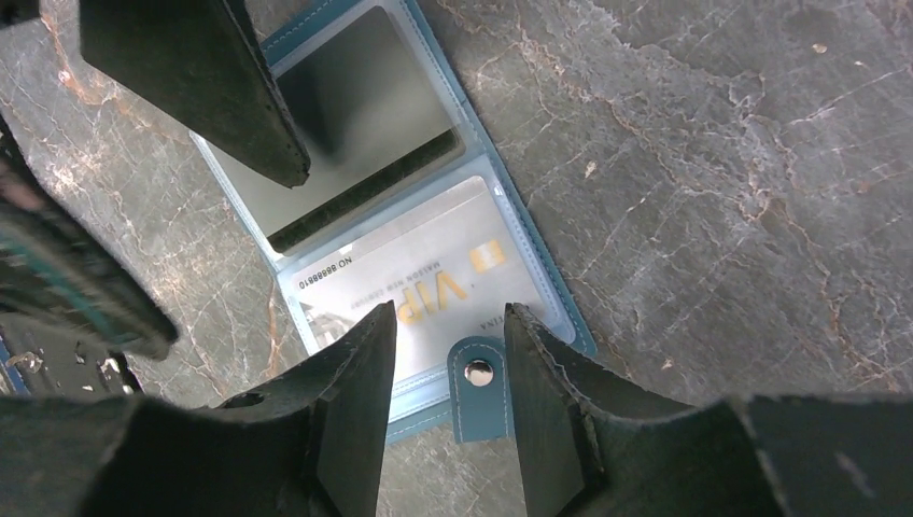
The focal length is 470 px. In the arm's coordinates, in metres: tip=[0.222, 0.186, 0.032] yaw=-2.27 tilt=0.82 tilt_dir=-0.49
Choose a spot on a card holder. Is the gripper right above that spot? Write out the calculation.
Card holder: at (404, 226)
Where the gripper would land: (457, 305)
Error right in the image ≈ -0.020 m
Error up in the image ≈ 0.028 m
Image right, in the arm's axes = (cos(yaw), sin(yaw)) = (cos(-2.27), sin(-2.27)) = (-0.644, -0.765)
Image up, in the arm's axes = (-sin(yaw), cos(yaw)) = (0.765, -0.644)
Move = error right × image right + error up × image up = -0.020 × (-0.644, -0.765) + 0.028 × (0.765, -0.644) = (0.034, -0.003) m
New position = tip + move = (0.222, 0.186) + (0.034, -0.003) = (0.256, 0.183) m
Length of the move = √(0.034² + (-0.003)²) = 0.034 m
Lined up (within 0.02 m)? 0.034 ≥ 0.02, so no
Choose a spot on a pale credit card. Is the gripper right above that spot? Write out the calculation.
Pale credit card: at (435, 263)
Where the gripper would land: (457, 305)
Error right in the image ≈ -0.008 m
Error up in the image ≈ 0.014 m
Image right, in the arm's axes = (cos(yaw), sin(yaw)) = (cos(-2.27), sin(-2.27)) = (-0.644, -0.765)
Image up, in the arm's axes = (-sin(yaw), cos(yaw)) = (0.765, -0.644)
Move = error right × image right + error up × image up = -0.008 × (-0.644, -0.765) + 0.014 × (0.765, -0.644) = (0.016, -0.003) m
New position = tip + move = (0.222, 0.186) + (0.016, -0.003) = (0.238, 0.183) m
Length of the move = √(0.016² + (-0.003)²) = 0.016 m
Lined up (within 0.02 m)? 0.016 < 0.02, so yes
